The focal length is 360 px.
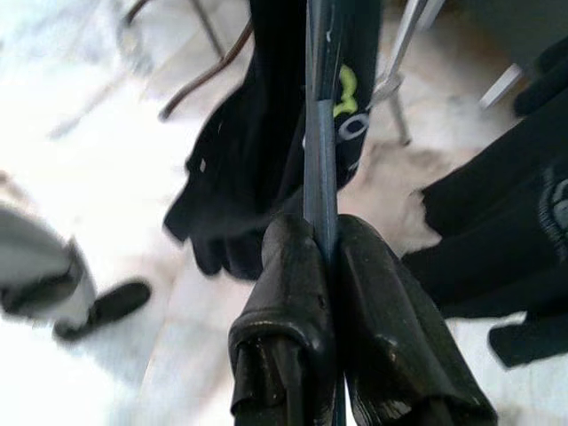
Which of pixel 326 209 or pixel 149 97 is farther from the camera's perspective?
pixel 149 97

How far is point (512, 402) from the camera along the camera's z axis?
802 mm

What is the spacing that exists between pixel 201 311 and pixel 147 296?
0.117 m

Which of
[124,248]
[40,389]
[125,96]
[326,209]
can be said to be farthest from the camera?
[125,96]

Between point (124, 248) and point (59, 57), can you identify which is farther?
point (59, 57)

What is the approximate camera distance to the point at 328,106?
0.103m

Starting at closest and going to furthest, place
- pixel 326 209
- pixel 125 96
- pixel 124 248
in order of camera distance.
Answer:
pixel 326 209
pixel 124 248
pixel 125 96

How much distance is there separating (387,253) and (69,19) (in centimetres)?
139.6

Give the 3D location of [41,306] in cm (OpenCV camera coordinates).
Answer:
(-29.4, 11.4, 43.4)

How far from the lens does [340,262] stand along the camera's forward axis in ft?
0.243

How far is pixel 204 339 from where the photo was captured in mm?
757

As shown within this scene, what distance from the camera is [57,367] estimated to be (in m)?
0.696

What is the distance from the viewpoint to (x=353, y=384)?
6.3cm

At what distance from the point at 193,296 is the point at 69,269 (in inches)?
14.31

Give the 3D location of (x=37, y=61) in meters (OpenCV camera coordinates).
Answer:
(-0.707, -0.430, 1.028)

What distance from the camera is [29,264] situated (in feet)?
1.305

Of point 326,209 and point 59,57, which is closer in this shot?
point 326,209

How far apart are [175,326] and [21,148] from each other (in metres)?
0.606

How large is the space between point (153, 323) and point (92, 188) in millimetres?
373

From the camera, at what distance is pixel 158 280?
0.800m

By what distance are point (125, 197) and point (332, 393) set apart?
916 mm

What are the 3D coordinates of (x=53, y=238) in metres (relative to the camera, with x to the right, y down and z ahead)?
(-0.279, 0.032, 0.435)

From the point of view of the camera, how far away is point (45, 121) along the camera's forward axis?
3.106 feet
